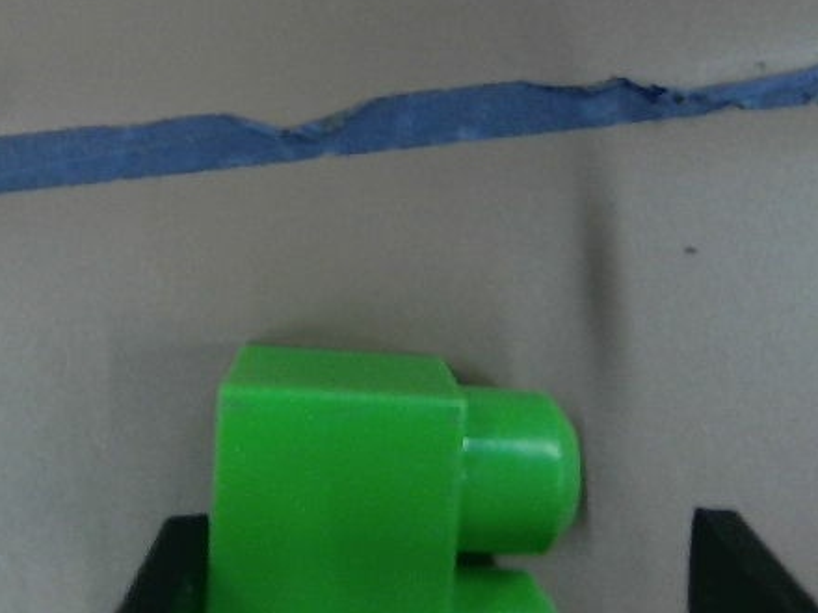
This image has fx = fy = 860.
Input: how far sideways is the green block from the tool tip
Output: Left: 0.015 m
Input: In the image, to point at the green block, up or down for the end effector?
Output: Up
